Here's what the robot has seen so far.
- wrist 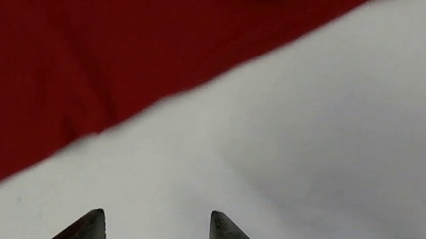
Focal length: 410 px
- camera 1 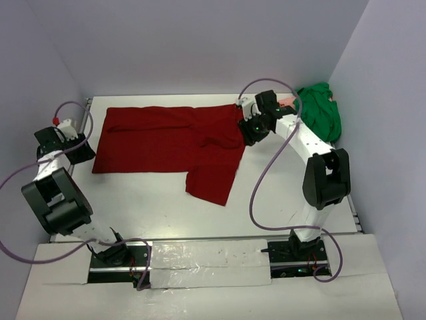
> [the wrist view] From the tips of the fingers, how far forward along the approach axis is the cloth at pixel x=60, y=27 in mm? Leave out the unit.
105
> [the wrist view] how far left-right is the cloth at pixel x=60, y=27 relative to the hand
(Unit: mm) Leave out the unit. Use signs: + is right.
-51
